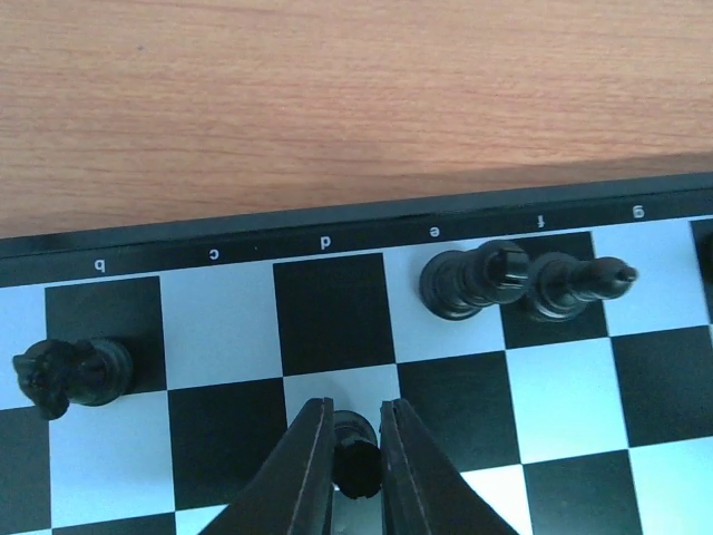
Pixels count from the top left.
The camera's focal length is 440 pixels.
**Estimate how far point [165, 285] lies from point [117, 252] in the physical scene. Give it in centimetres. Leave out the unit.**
1.7

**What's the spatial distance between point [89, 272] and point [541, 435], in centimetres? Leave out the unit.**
13.4

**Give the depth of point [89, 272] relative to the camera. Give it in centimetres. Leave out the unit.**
12.0

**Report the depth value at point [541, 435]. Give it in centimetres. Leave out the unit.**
12.1

